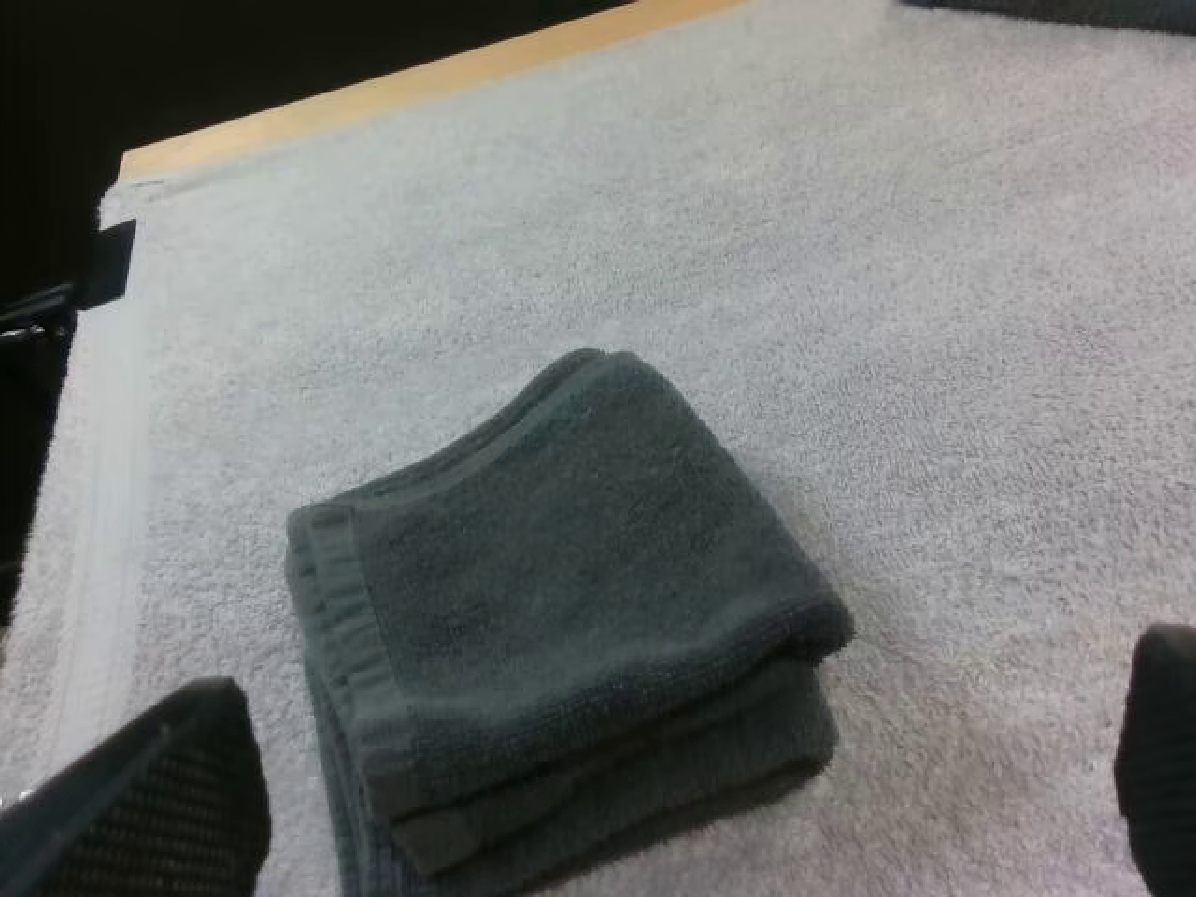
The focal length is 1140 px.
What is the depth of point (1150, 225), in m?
0.463
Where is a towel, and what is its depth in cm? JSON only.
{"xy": [567, 602], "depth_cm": 33.6}
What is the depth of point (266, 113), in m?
0.686
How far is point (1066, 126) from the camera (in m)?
0.517
